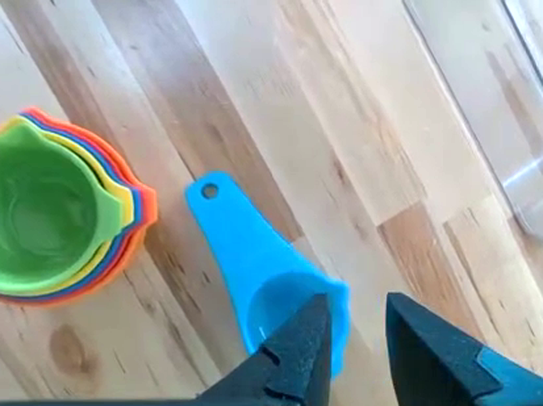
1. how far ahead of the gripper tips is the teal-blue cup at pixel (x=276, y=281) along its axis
Around 12.5 centimeters.
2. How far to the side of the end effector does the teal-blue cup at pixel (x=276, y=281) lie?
Left: 3.8 centimeters.
